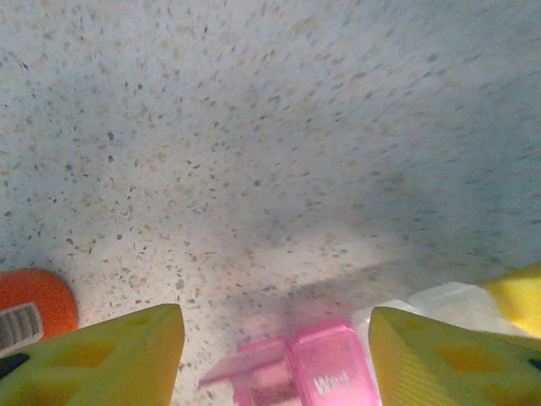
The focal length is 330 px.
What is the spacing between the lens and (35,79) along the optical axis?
6.81 inches

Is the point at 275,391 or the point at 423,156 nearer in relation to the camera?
the point at 275,391

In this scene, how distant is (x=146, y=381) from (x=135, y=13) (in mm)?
181

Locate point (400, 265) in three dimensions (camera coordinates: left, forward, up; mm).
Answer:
(-63, 159, -30)

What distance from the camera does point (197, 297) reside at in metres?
0.16

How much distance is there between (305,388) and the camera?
0.14 m

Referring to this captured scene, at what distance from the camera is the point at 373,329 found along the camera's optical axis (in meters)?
0.09

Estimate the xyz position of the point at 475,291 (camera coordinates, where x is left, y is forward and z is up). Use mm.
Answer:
(-89, 141, -38)

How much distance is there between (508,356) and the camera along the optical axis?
62 mm

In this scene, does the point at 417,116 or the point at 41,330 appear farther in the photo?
the point at 417,116

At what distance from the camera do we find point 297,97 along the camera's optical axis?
16.8cm

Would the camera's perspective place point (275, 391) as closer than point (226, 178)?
Yes

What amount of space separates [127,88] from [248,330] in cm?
13.8

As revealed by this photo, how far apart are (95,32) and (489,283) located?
0.23 m

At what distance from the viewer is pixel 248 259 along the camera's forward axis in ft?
0.53

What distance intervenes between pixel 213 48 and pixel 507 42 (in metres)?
0.15

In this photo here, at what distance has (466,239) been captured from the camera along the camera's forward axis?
15.9 centimetres

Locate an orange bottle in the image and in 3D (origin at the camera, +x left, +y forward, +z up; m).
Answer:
(34,299), at (0.100, 0.138, -0.041)
